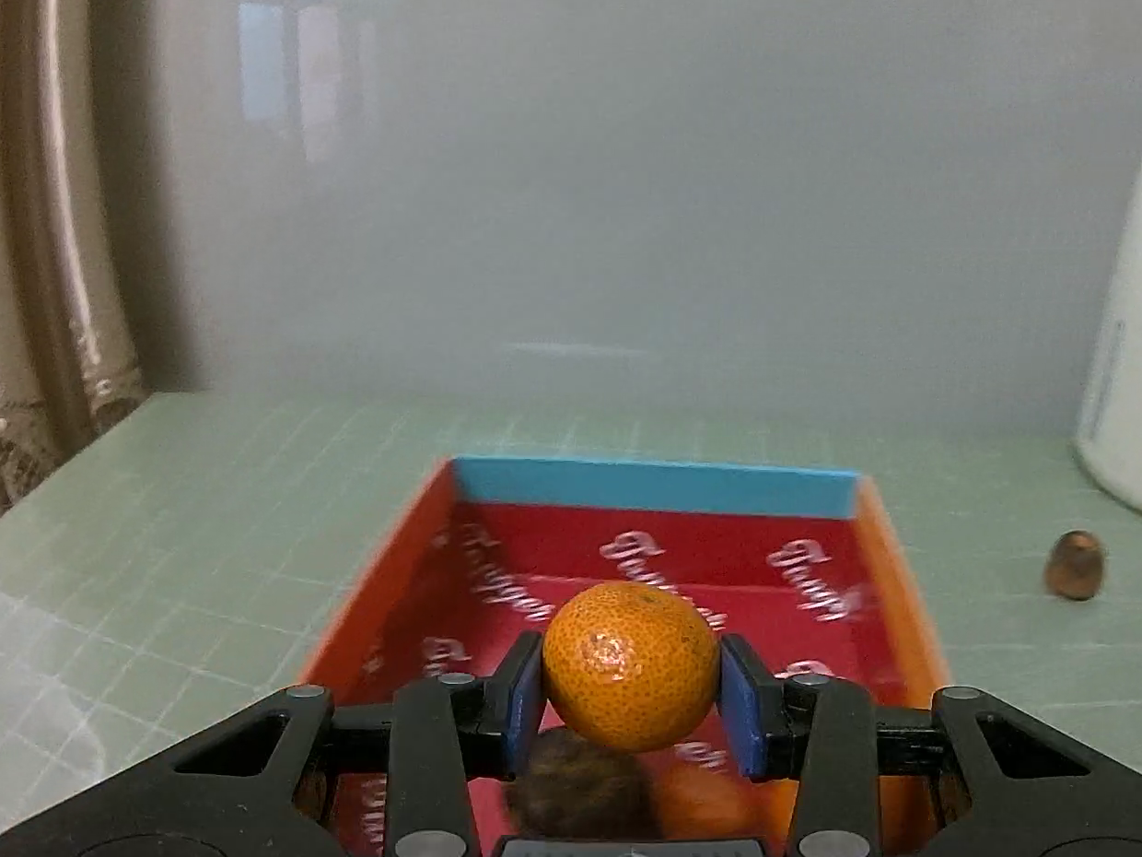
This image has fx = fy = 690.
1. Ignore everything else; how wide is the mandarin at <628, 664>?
approximately 3.5 centimetres
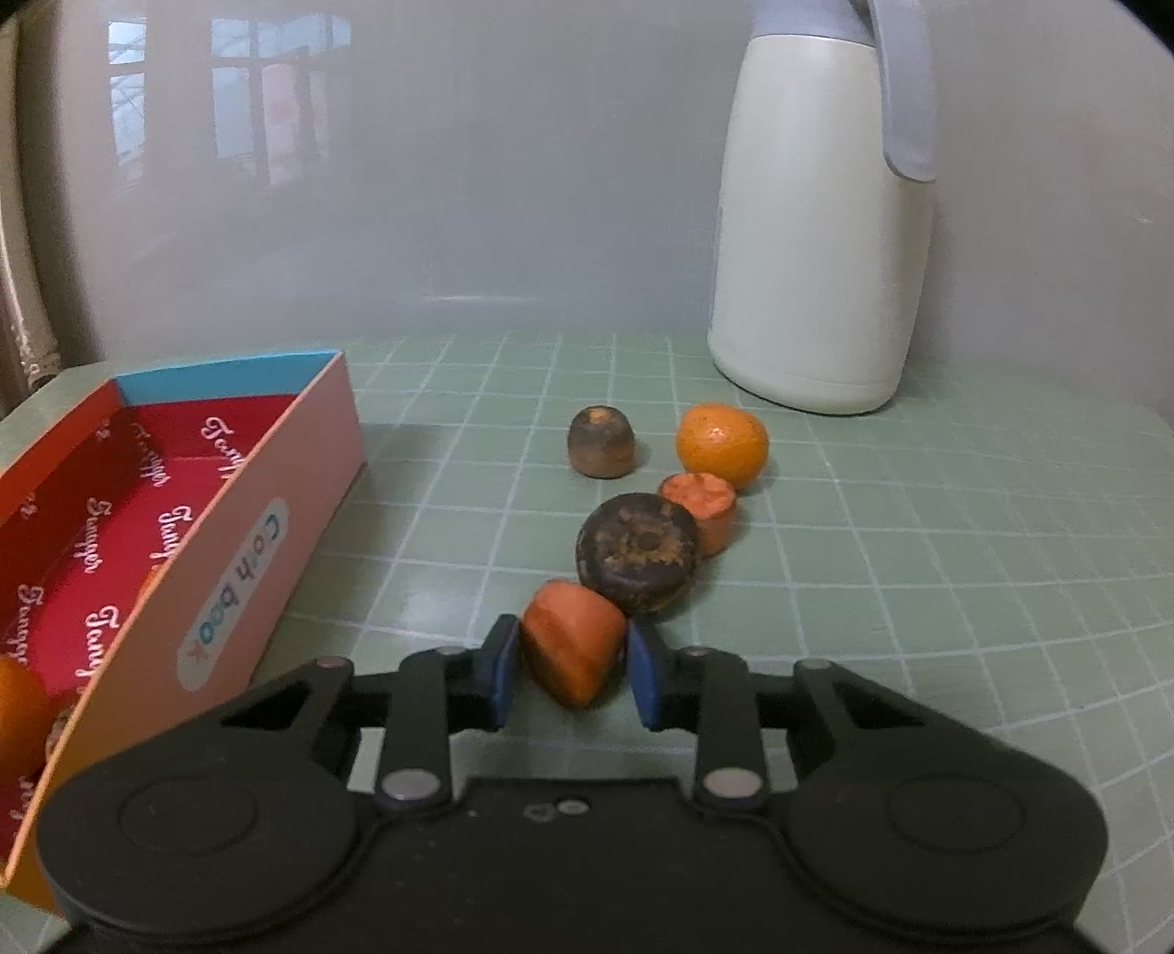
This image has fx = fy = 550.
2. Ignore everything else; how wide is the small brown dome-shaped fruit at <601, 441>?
approximately 3.1 centimetres
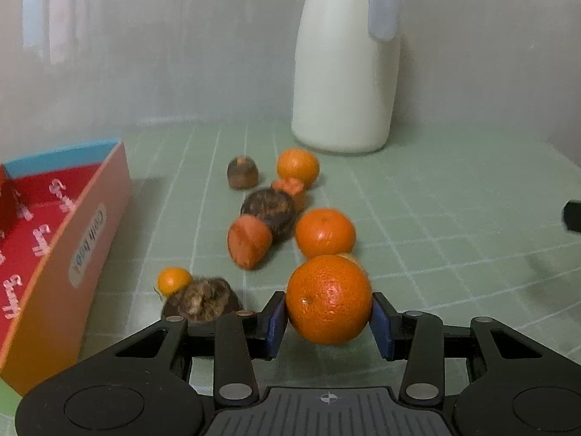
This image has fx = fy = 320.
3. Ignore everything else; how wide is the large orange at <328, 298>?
approximately 3.8 centimetres
